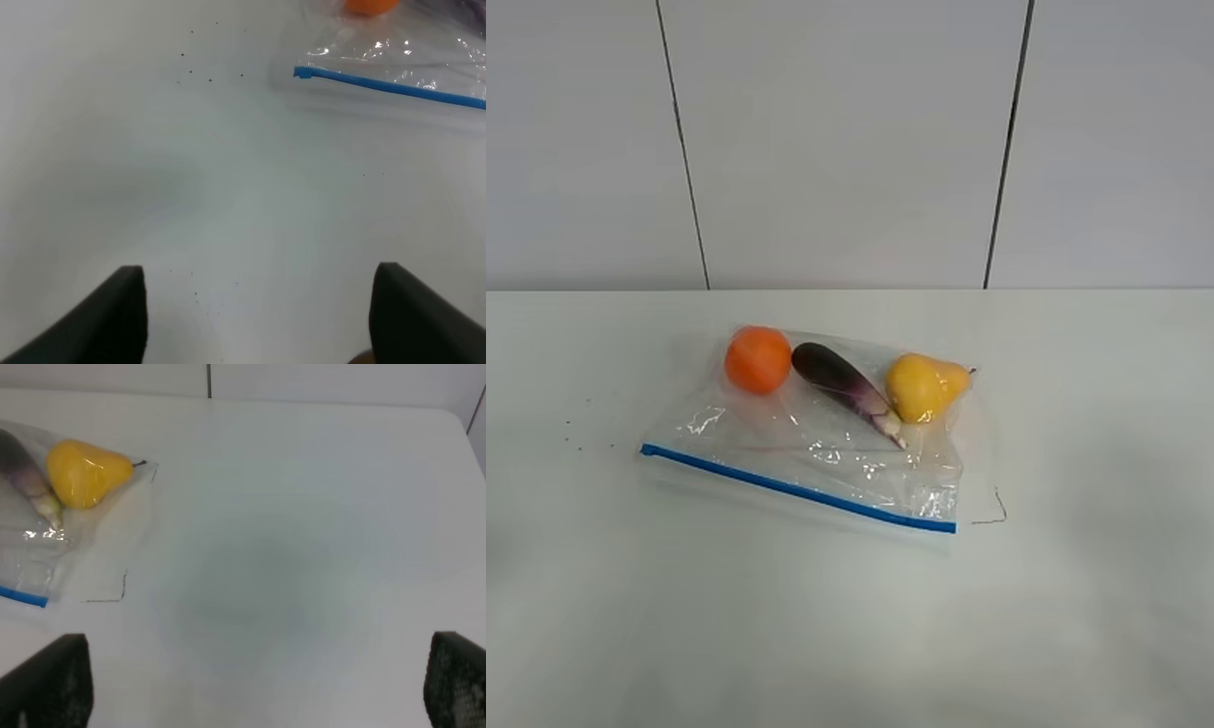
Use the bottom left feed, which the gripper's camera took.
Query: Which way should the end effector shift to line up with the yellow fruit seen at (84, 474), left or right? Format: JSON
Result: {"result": "left"}
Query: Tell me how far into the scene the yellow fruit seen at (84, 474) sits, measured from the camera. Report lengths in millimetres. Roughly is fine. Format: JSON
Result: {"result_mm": 504}
